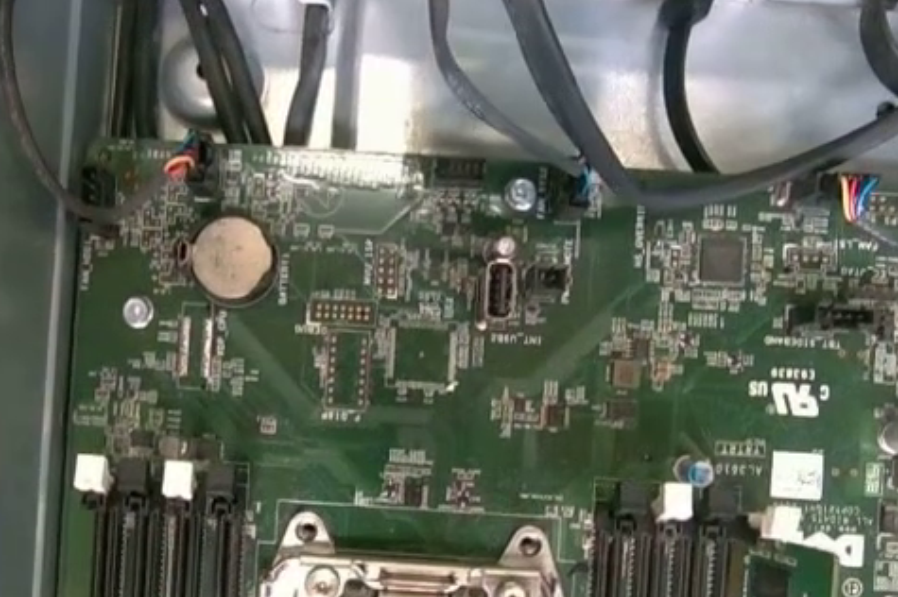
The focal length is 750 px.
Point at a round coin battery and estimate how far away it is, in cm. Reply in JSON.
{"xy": [233, 255], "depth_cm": 18.3}
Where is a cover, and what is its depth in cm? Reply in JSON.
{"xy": [403, 584], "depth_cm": 18.3}
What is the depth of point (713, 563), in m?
0.183
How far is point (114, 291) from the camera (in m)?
0.190
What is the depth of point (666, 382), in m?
0.188
